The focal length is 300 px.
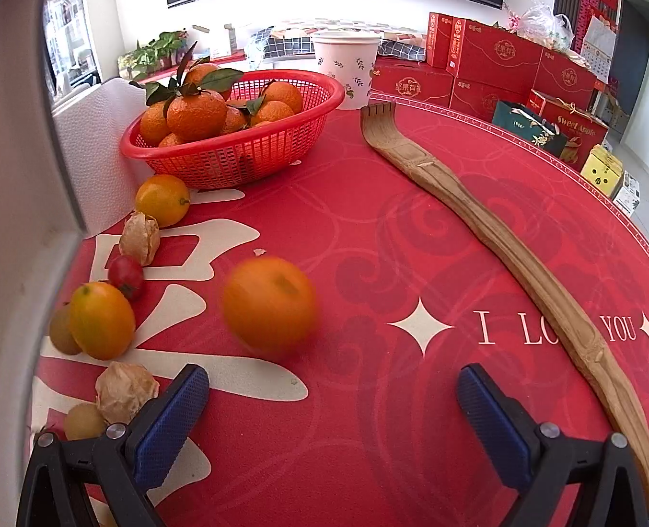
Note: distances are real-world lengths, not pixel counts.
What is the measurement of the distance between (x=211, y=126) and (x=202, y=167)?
3.3cm

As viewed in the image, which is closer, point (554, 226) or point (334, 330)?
point (334, 330)

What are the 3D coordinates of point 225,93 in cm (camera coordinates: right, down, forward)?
(-7.3, -12.7, 18.3)

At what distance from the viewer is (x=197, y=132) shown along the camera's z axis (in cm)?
16.4

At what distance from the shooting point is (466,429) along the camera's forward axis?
0.306 feet

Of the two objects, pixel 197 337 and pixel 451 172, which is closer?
pixel 197 337

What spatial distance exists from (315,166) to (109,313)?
164 millimetres

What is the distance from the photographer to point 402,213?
0.172 meters

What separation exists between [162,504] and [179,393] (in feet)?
0.178

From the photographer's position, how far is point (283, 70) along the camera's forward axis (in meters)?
0.235

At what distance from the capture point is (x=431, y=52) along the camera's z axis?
41.36 inches

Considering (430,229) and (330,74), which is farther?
(330,74)

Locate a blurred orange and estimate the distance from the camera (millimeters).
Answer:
(270, 304), 97 millimeters

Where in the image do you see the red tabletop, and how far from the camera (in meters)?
(387, 460), 0.089 meters

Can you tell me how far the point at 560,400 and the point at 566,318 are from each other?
1.70 inches

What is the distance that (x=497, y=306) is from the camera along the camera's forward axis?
129mm

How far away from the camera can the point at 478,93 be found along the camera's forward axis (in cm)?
99.2

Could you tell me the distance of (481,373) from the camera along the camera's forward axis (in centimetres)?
9.3

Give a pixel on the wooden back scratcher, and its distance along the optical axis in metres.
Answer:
(507, 254), 0.141 metres

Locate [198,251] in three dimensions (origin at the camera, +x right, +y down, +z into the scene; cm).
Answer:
(-7.1, -0.7, 15.7)
